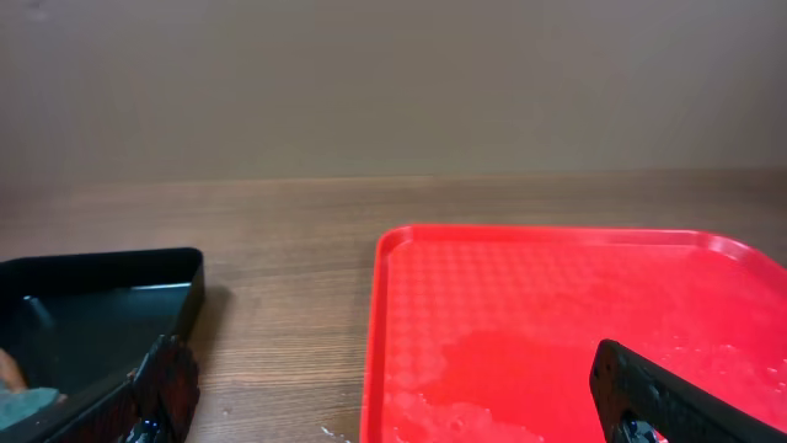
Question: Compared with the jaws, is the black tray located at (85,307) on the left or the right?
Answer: left

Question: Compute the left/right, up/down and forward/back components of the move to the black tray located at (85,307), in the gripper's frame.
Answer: left 27.6cm; down 15.1cm; forward 21.2cm

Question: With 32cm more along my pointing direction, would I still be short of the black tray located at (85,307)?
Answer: no

